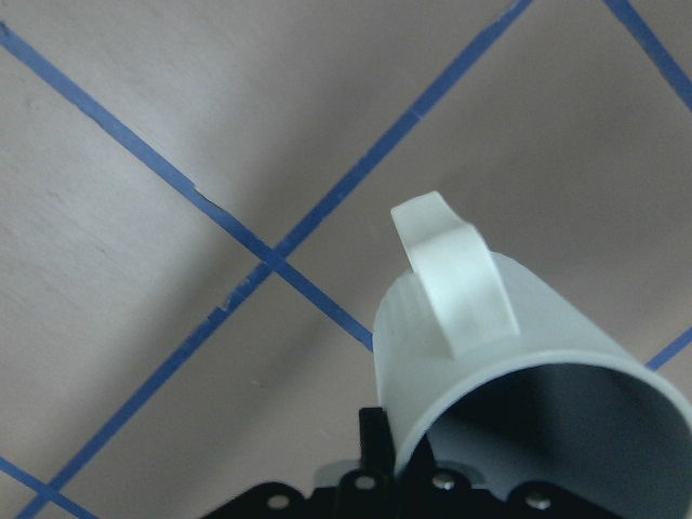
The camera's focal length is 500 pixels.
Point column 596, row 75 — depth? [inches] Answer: Approximately 11.3 inches.
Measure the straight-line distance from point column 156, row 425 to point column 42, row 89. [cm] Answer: Approximately 22.0 centimetres.
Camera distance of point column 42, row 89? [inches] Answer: Approximately 10.8 inches.
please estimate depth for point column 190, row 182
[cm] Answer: Approximately 29.3 centimetres.
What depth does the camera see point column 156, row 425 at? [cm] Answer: Approximately 34.2 centimetres.
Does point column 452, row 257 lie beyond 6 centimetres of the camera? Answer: Yes.
